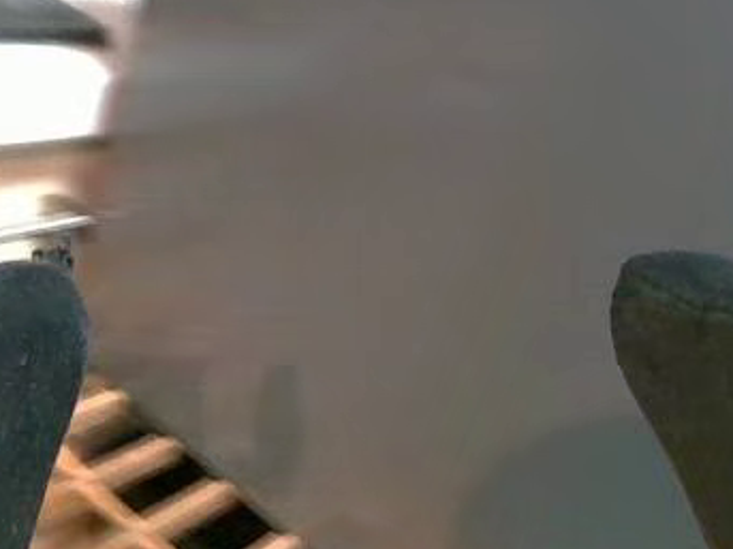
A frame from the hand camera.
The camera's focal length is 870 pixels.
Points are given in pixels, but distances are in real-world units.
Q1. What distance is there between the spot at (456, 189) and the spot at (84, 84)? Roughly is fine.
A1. Approx. 9 inches.

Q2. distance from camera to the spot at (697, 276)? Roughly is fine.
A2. Approx. 4 inches.

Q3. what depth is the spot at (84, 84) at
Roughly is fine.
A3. Approx. 18 inches.

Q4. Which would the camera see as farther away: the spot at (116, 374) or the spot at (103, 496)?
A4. The spot at (116, 374).

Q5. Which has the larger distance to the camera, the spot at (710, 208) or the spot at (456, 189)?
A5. The spot at (456, 189).

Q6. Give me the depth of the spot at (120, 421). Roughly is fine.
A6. Approx. 19 inches.

